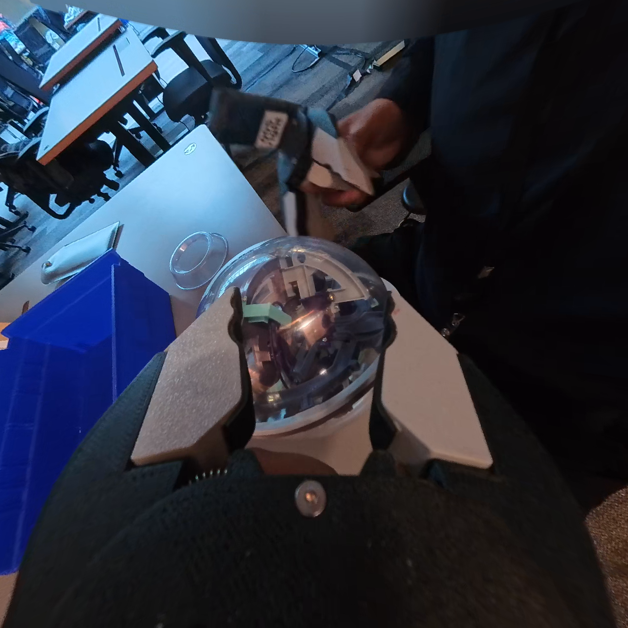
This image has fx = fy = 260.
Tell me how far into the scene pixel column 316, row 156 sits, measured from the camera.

approx. 258 millimetres

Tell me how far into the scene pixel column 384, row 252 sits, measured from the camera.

approx. 481 millimetres

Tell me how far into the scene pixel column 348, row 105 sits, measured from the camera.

approx. 1778 millimetres

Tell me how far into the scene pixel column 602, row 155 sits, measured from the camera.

approx. 161 millimetres

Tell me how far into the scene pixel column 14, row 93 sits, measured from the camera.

approx. 4541 millimetres

